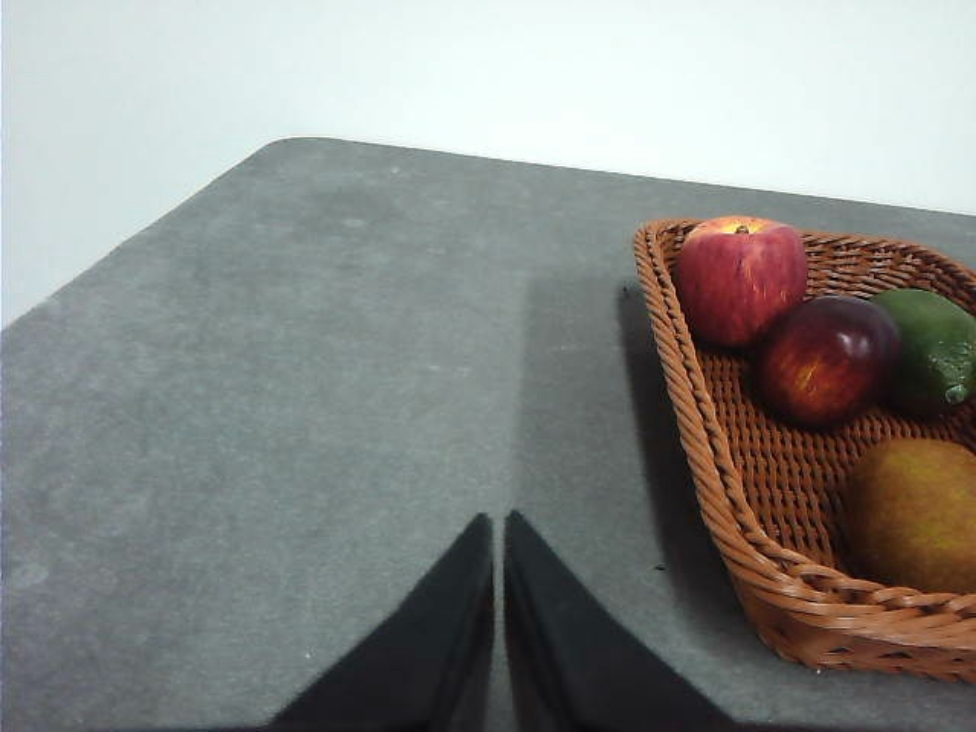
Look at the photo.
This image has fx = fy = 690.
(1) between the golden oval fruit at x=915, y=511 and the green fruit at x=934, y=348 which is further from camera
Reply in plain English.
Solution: Measured from the camera, the farther of the golden oval fruit at x=915, y=511 and the green fruit at x=934, y=348 is the green fruit.
